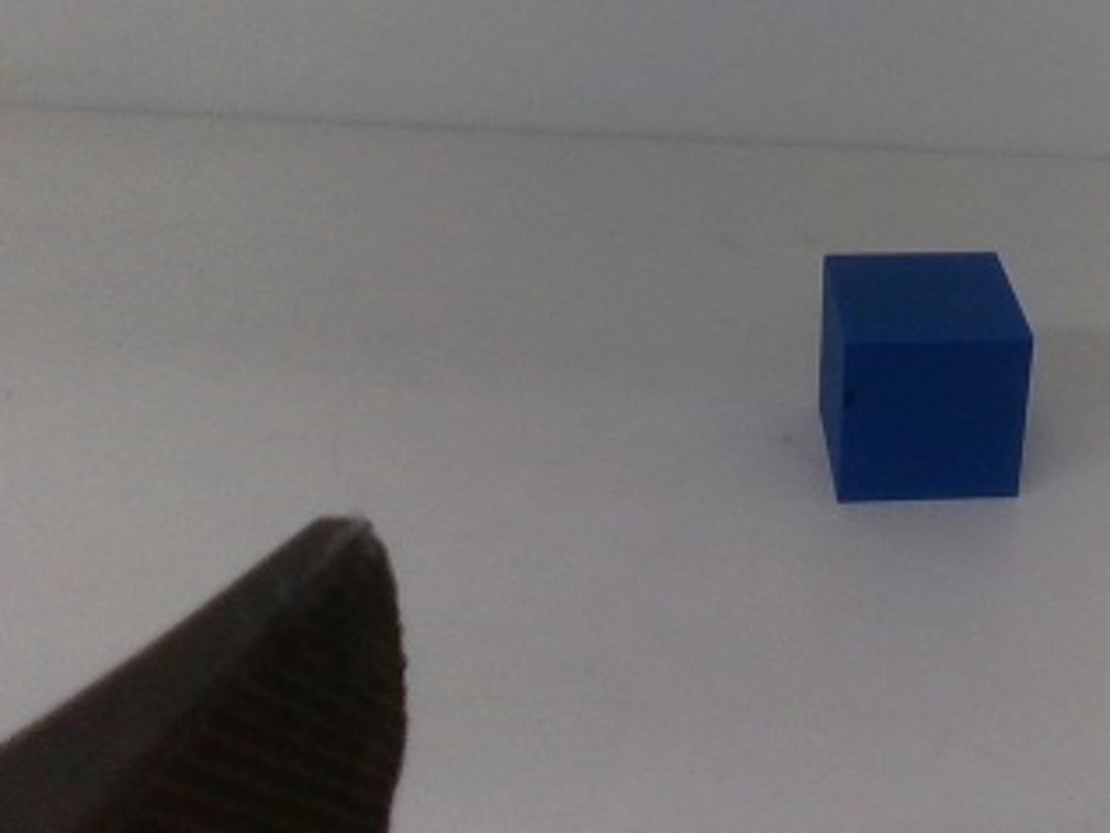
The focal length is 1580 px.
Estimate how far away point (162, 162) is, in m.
0.633
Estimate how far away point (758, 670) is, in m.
0.367
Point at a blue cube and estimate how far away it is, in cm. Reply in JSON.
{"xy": [926, 376], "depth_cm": 41.3}
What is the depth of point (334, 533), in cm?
11.1
